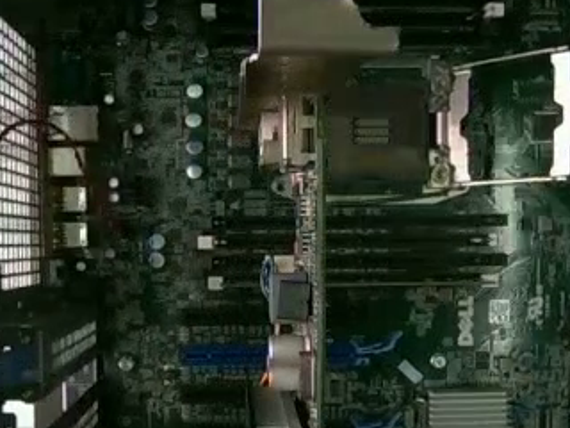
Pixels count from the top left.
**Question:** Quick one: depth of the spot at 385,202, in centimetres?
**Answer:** roughly 37.3 cm

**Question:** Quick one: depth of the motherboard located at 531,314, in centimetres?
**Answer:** roughly 37.5 cm

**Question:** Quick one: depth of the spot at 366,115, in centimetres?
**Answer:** roughly 37.3 cm

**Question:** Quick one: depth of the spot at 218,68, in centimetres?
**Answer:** roughly 37.1 cm

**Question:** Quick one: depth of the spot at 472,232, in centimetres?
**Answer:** roughly 37.3 cm

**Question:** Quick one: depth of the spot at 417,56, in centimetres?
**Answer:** roughly 37.6 cm

